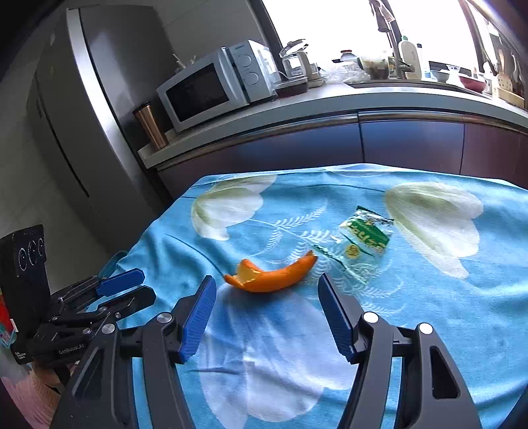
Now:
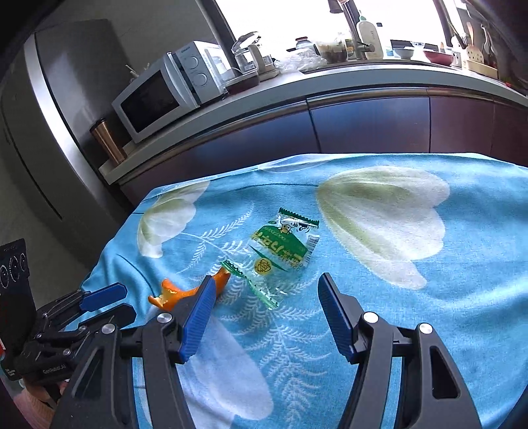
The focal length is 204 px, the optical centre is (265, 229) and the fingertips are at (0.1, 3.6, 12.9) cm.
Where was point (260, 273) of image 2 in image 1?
[350, 256]
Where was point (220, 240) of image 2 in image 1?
[298, 229]
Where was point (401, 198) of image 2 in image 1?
[449, 210]
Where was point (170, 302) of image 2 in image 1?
[255, 281]
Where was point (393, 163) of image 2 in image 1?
[442, 181]
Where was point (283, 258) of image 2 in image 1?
[368, 246]
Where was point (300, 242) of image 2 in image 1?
[383, 233]
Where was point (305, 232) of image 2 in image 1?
[385, 226]
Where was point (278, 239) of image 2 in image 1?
[364, 229]
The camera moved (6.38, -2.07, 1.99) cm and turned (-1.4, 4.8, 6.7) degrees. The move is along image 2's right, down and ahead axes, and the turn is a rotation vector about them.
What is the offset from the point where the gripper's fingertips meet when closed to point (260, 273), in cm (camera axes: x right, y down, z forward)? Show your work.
Match in image 1: (350, 256)
Lens distortion: too large to triangulate
Depth by eye ≈ 14.5 cm
Right of the camera = (x - centre x) * depth / focal length = (260 - 265) * 14.5 / 204 = -0.4 cm
Down from the camera = (y - centre y) * depth / focal length = (273 - 229) * 14.5 / 204 = 3.1 cm
From the fingertips = (right, down, depth) - fingertips = (-0.4, 3.1, 14.5) - (0.1, 3.6, 12.9) = (-0.5, -0.5, 1.6) cm
If I closed now, would that point be between the fingertips? no
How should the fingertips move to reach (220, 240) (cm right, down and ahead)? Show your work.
Match in image 1: (298, 229)
Lens distortion: small
With the camera's turn undone = (298, 229) rotated by (1.4, -4.8, -6.7) degrees = (280, 221)
Disparity in x = 280 - 220 = 60 px
Pixels from centre = 280 - 265 = 15 px
Depth = (focal length * move right - pixels from centre * move ahead) / disparity = (204 * 6.38 - 15 * 1.99) / 60 = (1301.52 - 29.85) / 60 = 1271.67 / 60 = 21.2 cm
Right of the camera = (x - centre x) * depth / focal length = (220 - 265) * 21.2 / 204 = -4.7 cm
Down from the camera = (y - centre y) * depth / focal length = (240 - 229) * 21.2 / 204 = 1.1 cm
From the fingertips = (right, down, depth) - fingertips = (-4.7, 1.1, 21.2) - (0.1, 3.6, 12.9) = (-4.8, -2.5, 8.3) cm
If I closed now, would that point be between the fingertips? no
